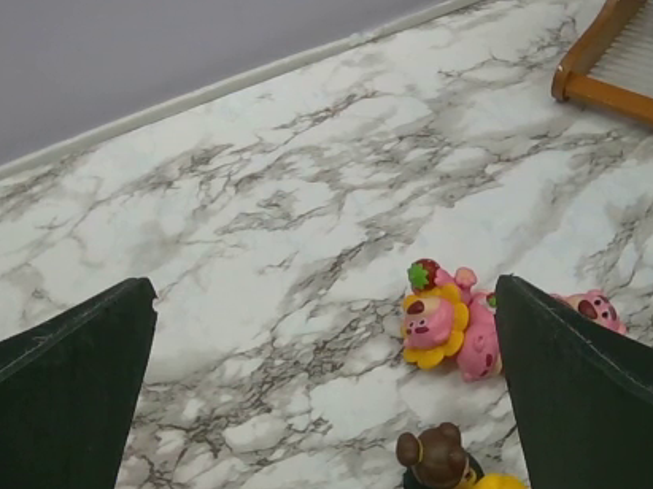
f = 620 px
Okay, pixel x=80, y=24 versus pixel x=623, y=210: which one's closer to the camera?
Pixel x=623, y=210

Which one is more distant from the lens: pixel x=302, y=183 or pixel x=534, y=388?
Pixel x=302, y=183

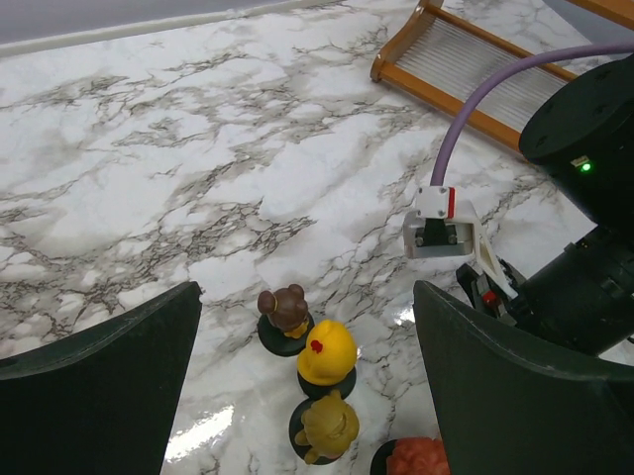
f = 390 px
Okay, pixel x=499, y=29 versus pixel x=584, y=101: which one's closer to the camera?
Pixel x=584, y=101

Which one is more distant from the lens: pixel x=282, y=340 or pixel x=71, y=447?
Pixel x=282, y=340

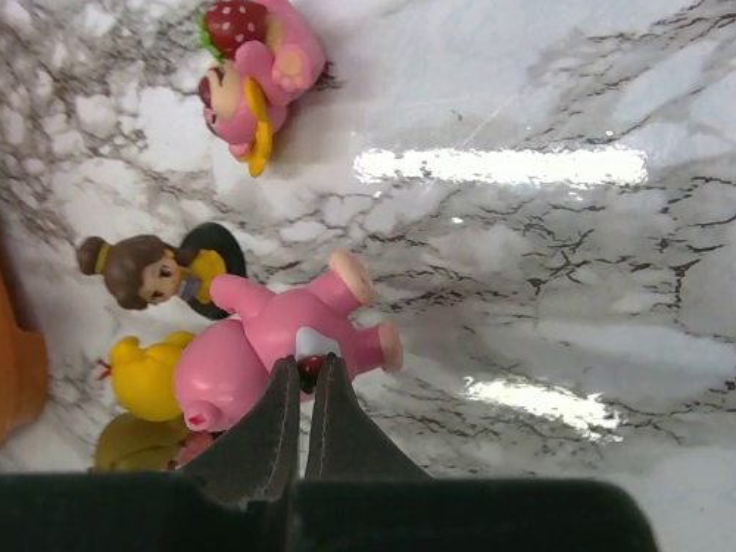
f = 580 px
Okay, pixel x=371, y=379 versus pixel x=570, y=242: which one's closer to the camera?
Pixel x=570, y=242

Which one is more distant from the lens: pixel x=192, y=137 or pixel x=31, y=393?
Pixel x=31, y=393

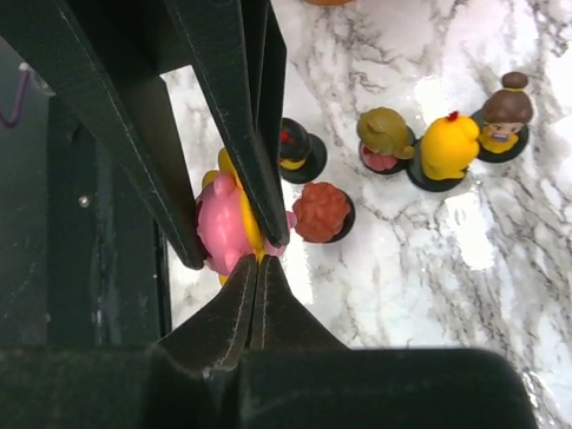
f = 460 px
Okay, pixel x=25, y=78 versus pixel x=120, y=70: which one's closer to the camera?
Pixel x=120, y=70

Which one is more distant from the lens: pixel x=346, y=20 or pixel x=107, y=87?
Pixel x=346, y=20

